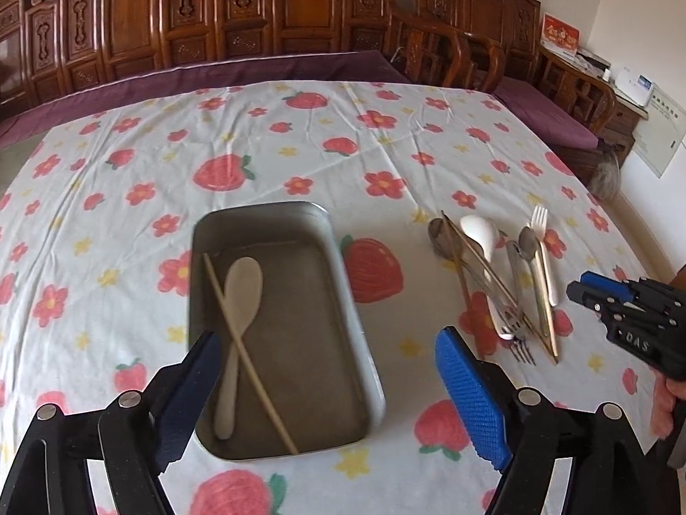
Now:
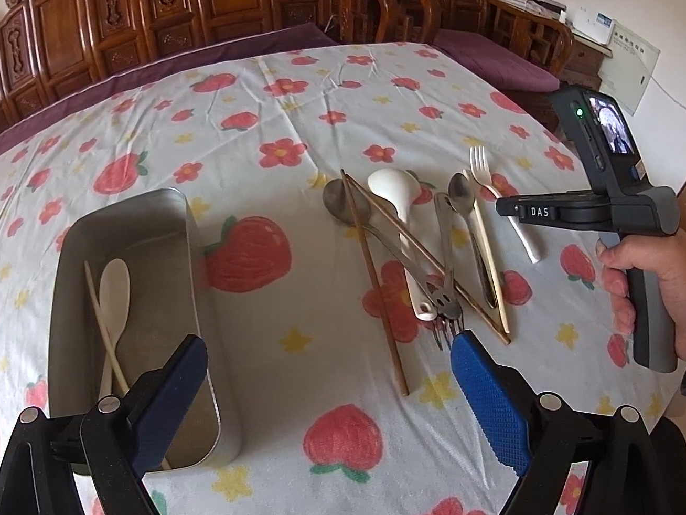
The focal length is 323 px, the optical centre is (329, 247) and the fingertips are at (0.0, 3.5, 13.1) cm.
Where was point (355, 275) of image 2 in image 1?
[453, 299]
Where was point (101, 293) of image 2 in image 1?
[227, 286]
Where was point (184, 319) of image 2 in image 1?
[313, 321]
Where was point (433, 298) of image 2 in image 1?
[509, 323]
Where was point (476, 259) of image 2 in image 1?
[535, 297]
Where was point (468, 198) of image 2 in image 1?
[532, 248]
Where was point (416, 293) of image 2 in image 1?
[497, 318]
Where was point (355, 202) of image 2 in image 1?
[454, 240]
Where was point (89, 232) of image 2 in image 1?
[217, 227]
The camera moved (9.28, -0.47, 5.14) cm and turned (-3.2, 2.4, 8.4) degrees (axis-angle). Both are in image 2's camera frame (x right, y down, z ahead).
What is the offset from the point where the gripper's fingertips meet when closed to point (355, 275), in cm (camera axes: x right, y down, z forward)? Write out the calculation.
Same point in image 1: (453, 299)
Lens distortion: too large to triangulate
Estimated depth ≈ 25.3 cm
Right of the camera = (x − centre x) × depth ÷ focal length = (355 − 329) × 25.3 ÷ 323 = 2.0 cm
Down from the camera = (y − centre y) × depth ÷ focal length = (275 − 247) × 25.3 ÷ 323 = 2.2 cm
From the fingertips = (right, down, depth) − fingertips = (2.0, 2.2, 25.3) − (0.0, 3.5, 13.1) = (2.0, -1.3, 12.2) cm
Between the fingers? no
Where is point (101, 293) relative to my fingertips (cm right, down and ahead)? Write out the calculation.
Same point in image 1: (227, 286)
Lens distortion: too large to triangulate
Estimated depth ≈ 21.3 cm
Right of the camera ≈ -18.6 cm
Down from the camera ≈ 3.7 cm
From the fingertips = (right, down, depth) − fingertips = (-18.6, 3.7, 21.3) − (0.0, 3.5, 13.1) = (-18.6, 0.2, 8.2) cm
Between the fingers? no
